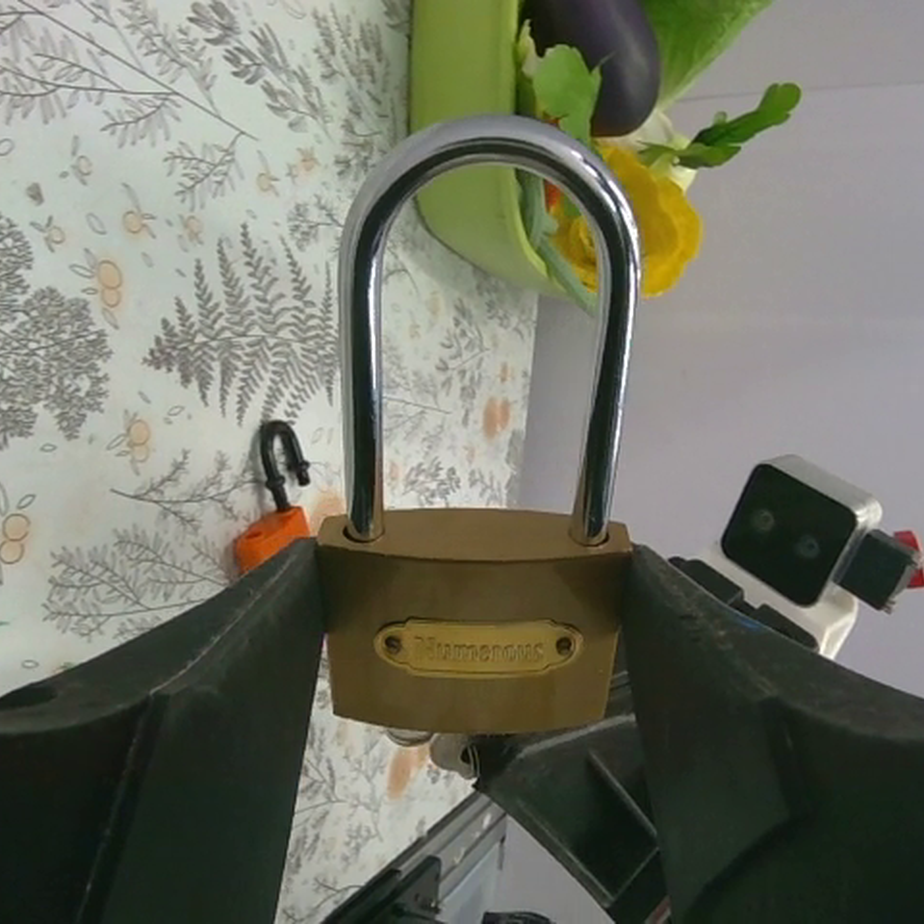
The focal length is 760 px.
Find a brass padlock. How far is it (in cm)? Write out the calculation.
Pixel: (470, 616)
Endpoints: (345, 419), (618, 429)
Size in the image = √((618 - 345)² + (429 - 419)²) = 273 px
Actual size ≈ 4.5 cm
Depth = focal length × actual size / size in the image = 760 × 4.5 / 273 = 12.5 cm
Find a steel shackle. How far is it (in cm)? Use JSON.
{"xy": [522, 143], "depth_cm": 10.2}
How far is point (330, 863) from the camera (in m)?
0.458
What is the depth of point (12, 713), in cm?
6.6
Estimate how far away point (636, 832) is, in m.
0.209
